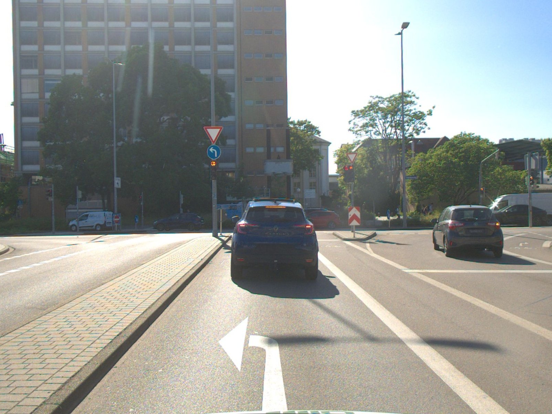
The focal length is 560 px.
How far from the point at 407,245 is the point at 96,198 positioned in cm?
6336

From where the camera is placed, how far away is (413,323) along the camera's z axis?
7.28 m

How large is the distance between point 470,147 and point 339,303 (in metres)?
48.9

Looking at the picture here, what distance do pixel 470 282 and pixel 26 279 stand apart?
932 centimetres

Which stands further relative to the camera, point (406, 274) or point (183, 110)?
point (183, 110)

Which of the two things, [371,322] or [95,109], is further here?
[95,109]

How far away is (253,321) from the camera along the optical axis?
7.32 metres

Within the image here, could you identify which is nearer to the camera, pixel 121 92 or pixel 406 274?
pixel 406 274

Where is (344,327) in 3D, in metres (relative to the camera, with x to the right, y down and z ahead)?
(0.87, 1.46, 7.10)

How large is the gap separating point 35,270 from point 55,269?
0.45 meters

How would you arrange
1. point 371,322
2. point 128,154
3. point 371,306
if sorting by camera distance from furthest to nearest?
point 128,154, point 371,306, point 371,322

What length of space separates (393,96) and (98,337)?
7625cm

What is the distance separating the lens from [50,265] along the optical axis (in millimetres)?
14920

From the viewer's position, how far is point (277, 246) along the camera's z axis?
10.8 meters

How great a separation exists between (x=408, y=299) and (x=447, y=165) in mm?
45982

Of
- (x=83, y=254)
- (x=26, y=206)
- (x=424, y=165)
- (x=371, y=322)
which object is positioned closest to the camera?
(x=371, y=322)

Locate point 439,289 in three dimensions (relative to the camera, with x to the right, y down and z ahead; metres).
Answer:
(2.99, 1.44, 10.22)

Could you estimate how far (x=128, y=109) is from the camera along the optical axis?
59852 millimetres

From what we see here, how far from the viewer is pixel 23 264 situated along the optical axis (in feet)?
50.8

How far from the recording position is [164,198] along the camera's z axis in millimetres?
67106

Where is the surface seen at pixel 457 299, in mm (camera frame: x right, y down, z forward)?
(2960, 1445, 9085)

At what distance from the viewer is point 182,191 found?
63292mm

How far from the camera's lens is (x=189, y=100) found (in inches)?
2450
